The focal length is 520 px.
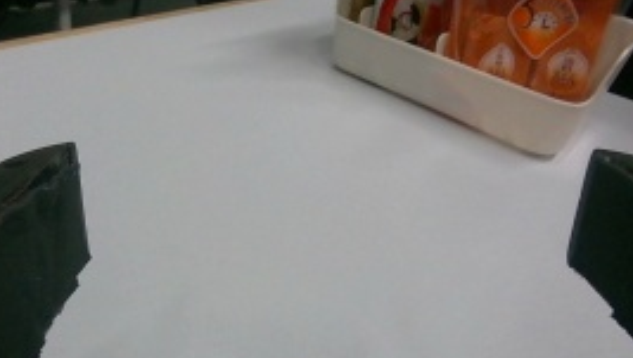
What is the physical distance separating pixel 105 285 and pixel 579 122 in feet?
1.121

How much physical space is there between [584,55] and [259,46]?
279 mm

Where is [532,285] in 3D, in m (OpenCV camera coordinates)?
(0.113, 0.056, 0.283)

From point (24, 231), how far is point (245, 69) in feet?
1.289

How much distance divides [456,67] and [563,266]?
17.3cm

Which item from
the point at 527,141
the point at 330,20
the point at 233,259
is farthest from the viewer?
the point at 330,20

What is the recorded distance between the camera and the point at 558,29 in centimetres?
37.8

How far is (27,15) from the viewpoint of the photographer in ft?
6.563

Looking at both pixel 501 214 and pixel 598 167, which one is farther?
pixel 501 214

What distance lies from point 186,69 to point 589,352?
13.34 inches

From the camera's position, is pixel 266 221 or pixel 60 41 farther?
pixel 60 41

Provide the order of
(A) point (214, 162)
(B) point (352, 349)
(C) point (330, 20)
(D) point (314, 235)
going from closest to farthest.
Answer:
1. (B) point (352, 349)
2. (D) point (314, 235)
3. (A) point (214, 162)
4. (C) point (330, 20)

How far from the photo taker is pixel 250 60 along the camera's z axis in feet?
1.524

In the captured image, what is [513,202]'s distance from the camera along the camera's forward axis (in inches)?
13.74

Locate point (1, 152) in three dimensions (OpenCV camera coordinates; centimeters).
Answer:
(-18.4, -1.5, 28.6)

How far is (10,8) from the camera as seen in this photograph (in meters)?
1.999

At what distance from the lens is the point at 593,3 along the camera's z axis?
1.203ft

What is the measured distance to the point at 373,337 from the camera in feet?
0.765

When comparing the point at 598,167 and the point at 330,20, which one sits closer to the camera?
the point at 598,167

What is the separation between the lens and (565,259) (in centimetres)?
30.8

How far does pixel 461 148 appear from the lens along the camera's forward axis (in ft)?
1.308

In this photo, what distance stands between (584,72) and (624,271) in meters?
0.345

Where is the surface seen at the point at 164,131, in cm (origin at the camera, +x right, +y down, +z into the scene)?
(-10.2, -3.2, 33.9)
